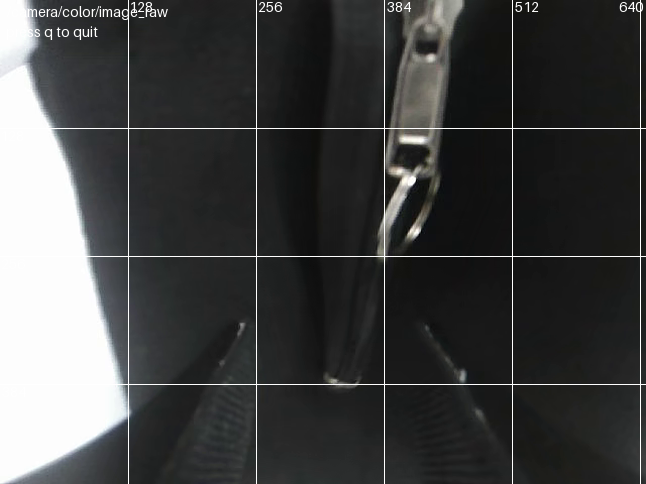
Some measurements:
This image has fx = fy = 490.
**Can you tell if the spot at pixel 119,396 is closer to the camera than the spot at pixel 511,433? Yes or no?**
No.

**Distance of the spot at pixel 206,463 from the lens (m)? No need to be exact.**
From the lens, the spot at pixel 206,463 is about 0.08 meters away.

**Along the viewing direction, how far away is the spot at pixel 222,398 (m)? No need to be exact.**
The spot at pixel 222,398 is at a depth of 0.09 meters.

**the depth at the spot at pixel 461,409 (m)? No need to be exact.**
The spot at pixel 461,409 sits 0.08 meters from the camera.

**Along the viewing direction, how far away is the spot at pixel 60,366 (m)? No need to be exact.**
The distance between the lens and the spot at pixel 60,366 is 0.16 meters.

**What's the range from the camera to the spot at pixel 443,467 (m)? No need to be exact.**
The camera is separated from the spot at pixel 443,467 by 0.09 meters.

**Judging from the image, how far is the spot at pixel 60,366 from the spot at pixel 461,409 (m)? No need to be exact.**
The spot at pixel 60,366 and the spot at pixel 461,409 sit about 0.13 meters from each other.

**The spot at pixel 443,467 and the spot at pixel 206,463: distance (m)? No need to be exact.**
A string stretched from the spot at pixel 443,467 to the spot at pixel 206,463 would measure 0.04 meters.

